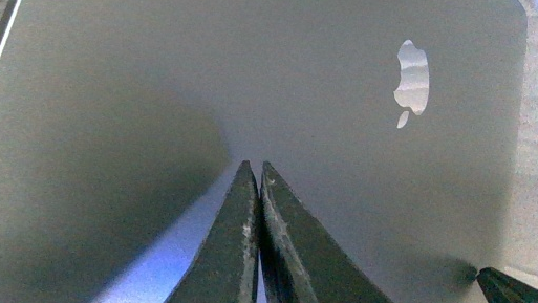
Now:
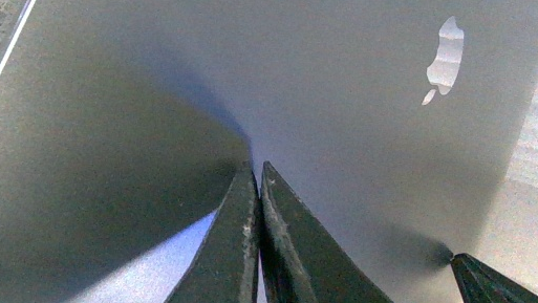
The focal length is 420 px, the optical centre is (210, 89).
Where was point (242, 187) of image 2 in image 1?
on the gripper
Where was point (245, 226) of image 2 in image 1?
on the gripper
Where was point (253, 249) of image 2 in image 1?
on the gripper
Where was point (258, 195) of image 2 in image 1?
on the gripper
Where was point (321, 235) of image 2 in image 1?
on the gripper
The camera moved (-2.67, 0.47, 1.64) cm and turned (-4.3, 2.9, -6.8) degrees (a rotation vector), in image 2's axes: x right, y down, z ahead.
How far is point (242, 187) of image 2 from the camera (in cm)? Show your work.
Same point in image 1: it moves with the camera, so can't triangulate
Estimated depth ≈ 8.1 cm
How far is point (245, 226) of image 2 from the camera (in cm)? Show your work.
Same point in image 1: it moves with the camera, so can't triangulate
Estimated depth ≈ 7.4 cm
